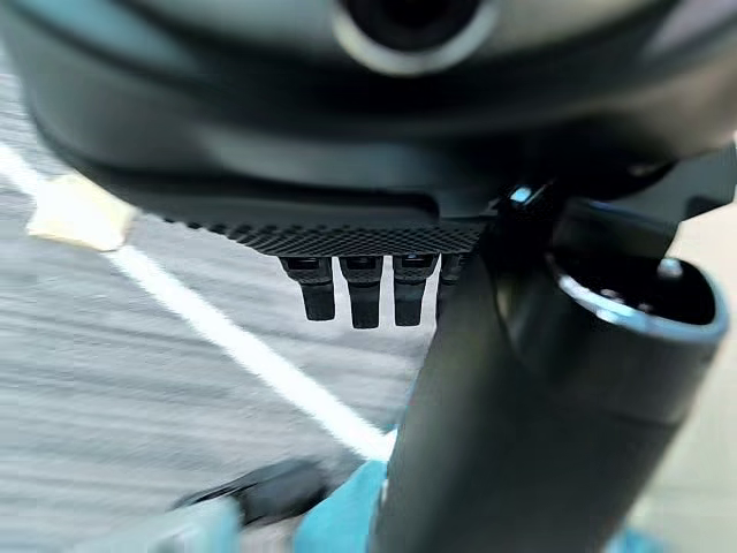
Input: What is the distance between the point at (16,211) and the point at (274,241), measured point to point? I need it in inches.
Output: 28.9 inches
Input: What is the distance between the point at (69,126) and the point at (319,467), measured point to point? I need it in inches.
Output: 20.8 inches
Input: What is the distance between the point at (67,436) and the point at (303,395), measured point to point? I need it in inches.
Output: 13.0 inches
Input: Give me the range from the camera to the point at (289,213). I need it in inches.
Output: 2.5 inches
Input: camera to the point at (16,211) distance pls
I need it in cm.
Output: 54.3 centimetres
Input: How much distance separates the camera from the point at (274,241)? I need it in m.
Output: 0.080 metres
